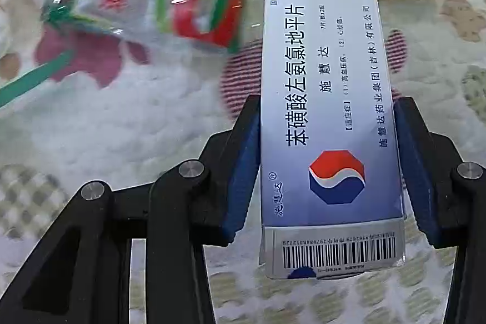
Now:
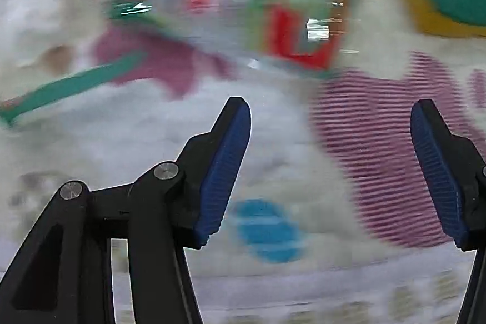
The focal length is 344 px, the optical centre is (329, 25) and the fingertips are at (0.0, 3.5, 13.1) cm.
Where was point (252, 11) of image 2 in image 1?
out of view
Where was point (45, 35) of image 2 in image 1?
out of view
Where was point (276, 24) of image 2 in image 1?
[182, 8]
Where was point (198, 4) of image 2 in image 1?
out of view
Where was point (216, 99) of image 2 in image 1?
[138, 82]
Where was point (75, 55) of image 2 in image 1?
[22, 60]
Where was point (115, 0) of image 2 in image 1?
[49, 6]
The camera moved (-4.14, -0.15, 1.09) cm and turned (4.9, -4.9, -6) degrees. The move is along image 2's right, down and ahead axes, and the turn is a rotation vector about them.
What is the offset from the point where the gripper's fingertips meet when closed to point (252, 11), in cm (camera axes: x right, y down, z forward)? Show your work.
Match in image 1: out of view, so can't triangulate
Estimated depth ≈ 18.3 cm
Right of the camera = (x − centre x) × depth ÷ focal length = (252 − 329) × 18.3 ÷ 344 = -4.1 cm
Down from the camera = (y − centre y) × depth ÷ focal length = (11 − 25) × 18.3 ÷ 344 = -0.7 cm
From the fingertips = (right, down, depth) − fingertips = (-4.1, -0.7, 18.3) − (0.0, 3.5, 13.1) = (-4.1, -4.2, 5.2) cm
Would closing now pinch that exact spot? no
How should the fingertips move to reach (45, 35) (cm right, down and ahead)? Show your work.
Match in image 1: out of view, so can't triangulate
Estimated depth ≈ 14.7 cm
Right of the camera ≈ -16.4 cm
Down from the camera ≈ 0.6 cm
From the fingertips = (right, down, depth) − fingertips = (-16.4, 0.6, 14.7) − (0.0, 3.5, 13.1) = (-16.4, -2.9, 1.6) cm
Would closing now pinch that exact spot? no
